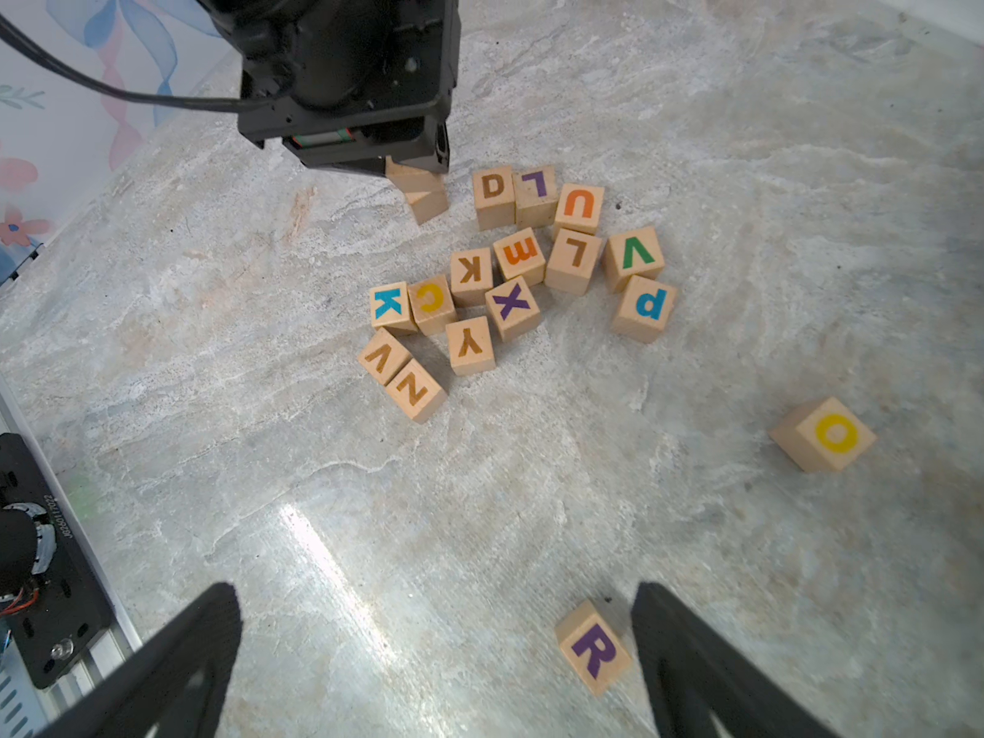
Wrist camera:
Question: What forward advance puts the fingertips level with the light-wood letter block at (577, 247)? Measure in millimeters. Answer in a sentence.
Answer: That'd be 231 mm.

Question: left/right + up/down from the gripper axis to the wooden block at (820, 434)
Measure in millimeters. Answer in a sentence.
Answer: To center the wooden block at (820, 434) on the tool axis, the gripper moves 215 mm to the right and 49 mm down.

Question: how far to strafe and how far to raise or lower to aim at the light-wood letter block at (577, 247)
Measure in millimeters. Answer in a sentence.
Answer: That's 91 mm to the right and 30 mm up.

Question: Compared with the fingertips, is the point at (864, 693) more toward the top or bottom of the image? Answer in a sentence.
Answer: The point at (864, 693) is closer to the bottom edge than the fingertips.

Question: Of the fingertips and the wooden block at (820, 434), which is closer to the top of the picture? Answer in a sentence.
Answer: The wooden block at (820, 434) is nearer the top of the picture than the fingertips.

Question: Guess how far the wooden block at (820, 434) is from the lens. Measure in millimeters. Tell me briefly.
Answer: Around 237 mm.

